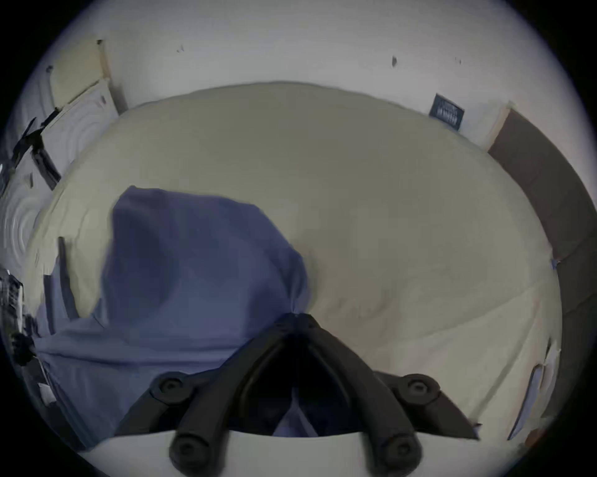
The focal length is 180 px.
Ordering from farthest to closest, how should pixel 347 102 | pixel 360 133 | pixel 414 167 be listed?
pixel 347 102, pixel 360 133, pixel 414 167

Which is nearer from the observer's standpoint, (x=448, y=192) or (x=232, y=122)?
(x=448, y=192)

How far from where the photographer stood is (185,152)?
237 millimetres

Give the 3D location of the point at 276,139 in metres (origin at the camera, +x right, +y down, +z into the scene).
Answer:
(-0.035, -0.159, 0.252)

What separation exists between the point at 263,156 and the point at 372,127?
0.237 m

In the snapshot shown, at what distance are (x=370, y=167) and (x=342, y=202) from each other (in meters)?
0.079

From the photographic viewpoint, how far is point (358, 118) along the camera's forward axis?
12.37 inches

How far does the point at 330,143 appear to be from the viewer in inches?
9.90

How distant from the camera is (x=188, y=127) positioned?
281mm

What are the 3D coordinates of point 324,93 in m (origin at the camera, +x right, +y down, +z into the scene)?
(0.080, -0.444, 0.417)

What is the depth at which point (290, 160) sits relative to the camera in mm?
229

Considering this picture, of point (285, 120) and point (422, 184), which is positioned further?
point (285, 120)

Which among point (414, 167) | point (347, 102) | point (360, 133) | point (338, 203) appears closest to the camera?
point (338, 203)

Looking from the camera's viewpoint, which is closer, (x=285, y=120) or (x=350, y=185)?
(x=350, y=185)

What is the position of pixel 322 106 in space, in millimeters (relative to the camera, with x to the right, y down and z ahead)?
(56, -306, 334)

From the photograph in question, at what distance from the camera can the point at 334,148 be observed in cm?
24.6

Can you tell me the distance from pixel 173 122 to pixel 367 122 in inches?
18.28

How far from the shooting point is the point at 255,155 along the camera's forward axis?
0.232 metres

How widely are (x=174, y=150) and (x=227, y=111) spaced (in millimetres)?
162

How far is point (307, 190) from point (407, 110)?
23.19 inches

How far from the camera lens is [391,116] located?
1.165ft

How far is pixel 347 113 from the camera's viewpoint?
1.062 feet

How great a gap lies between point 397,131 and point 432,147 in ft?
0.300
